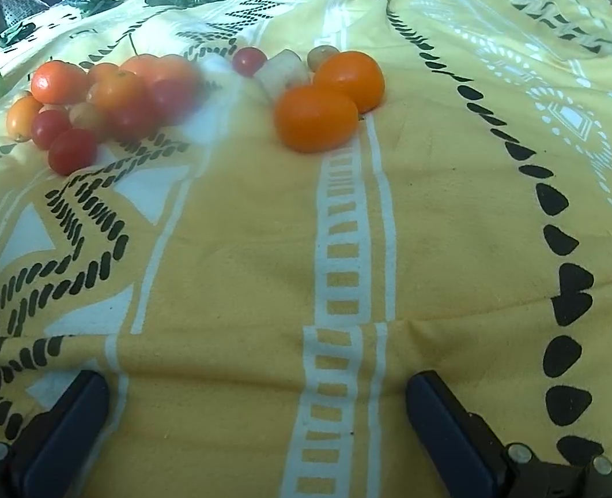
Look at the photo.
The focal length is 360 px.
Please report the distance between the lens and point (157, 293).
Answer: 10.6 cm
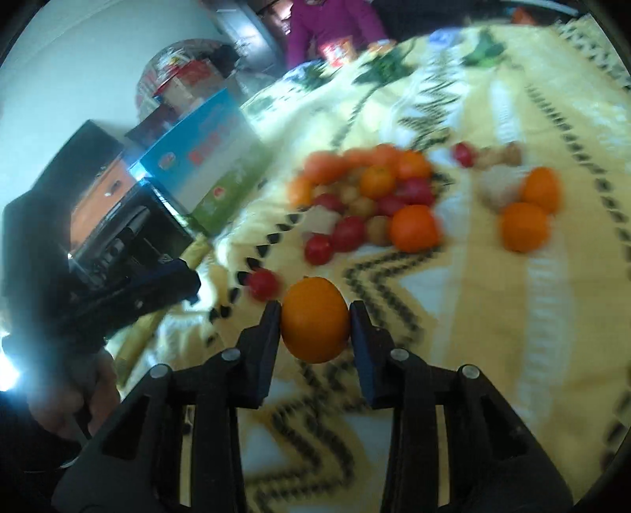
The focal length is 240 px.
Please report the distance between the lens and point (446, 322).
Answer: 12.2 cm
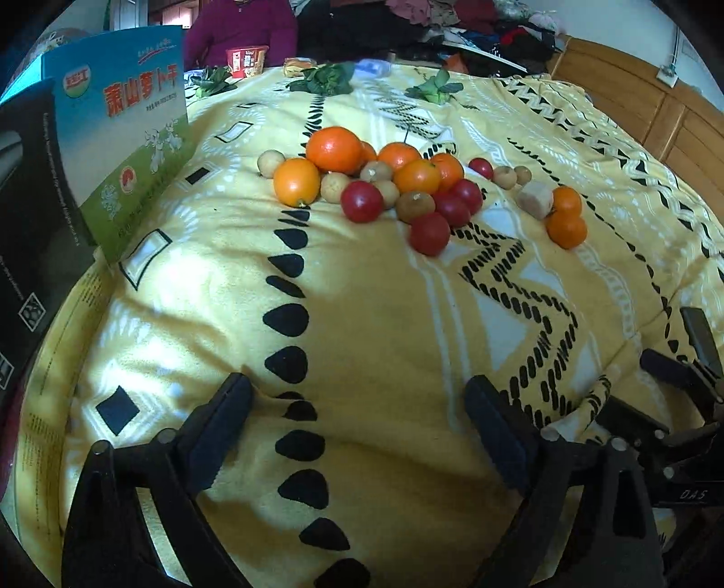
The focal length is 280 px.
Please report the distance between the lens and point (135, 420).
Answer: 7.6 cm
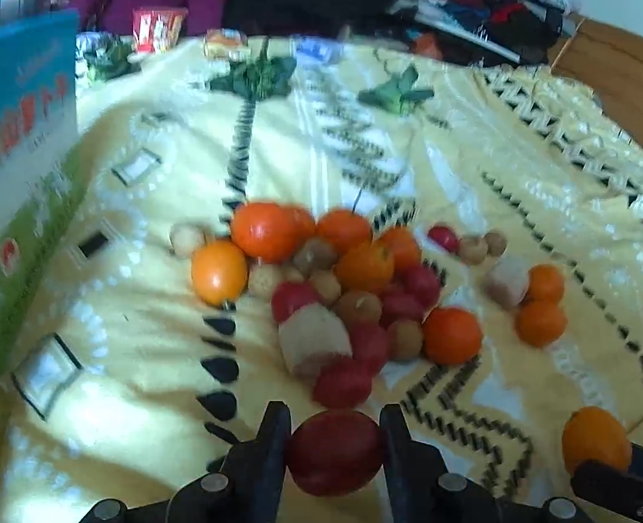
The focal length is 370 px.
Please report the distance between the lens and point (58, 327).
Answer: 15.3 cm
